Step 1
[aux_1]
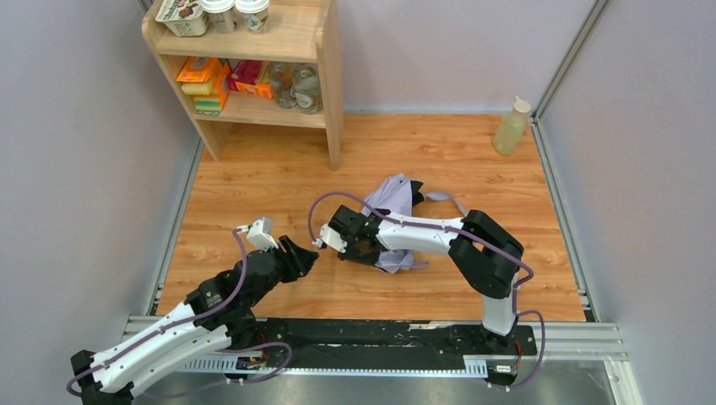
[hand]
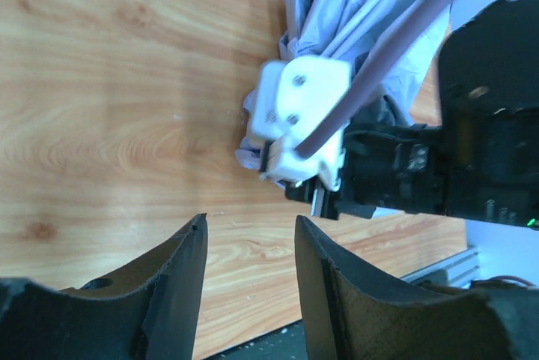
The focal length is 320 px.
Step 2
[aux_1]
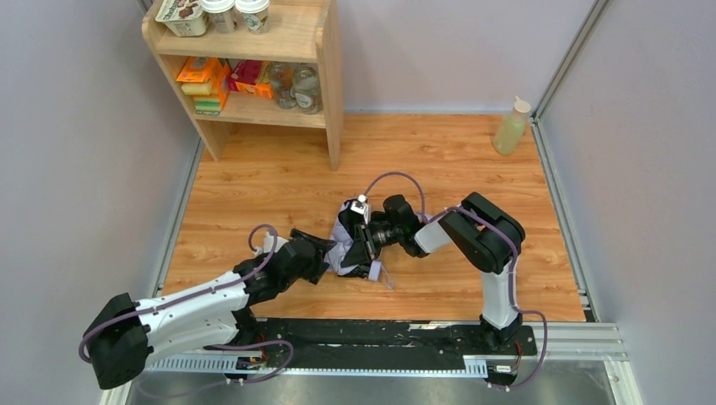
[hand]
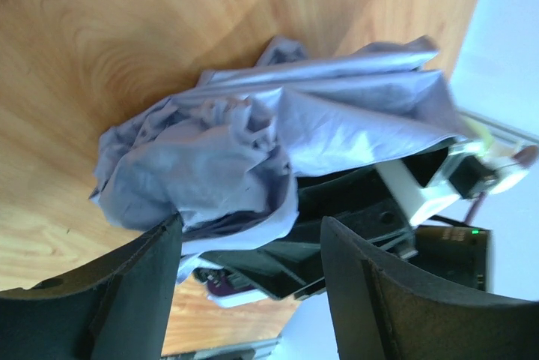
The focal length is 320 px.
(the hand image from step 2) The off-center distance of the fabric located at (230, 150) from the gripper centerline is 0.4 inches left.
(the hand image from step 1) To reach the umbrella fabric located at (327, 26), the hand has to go right.
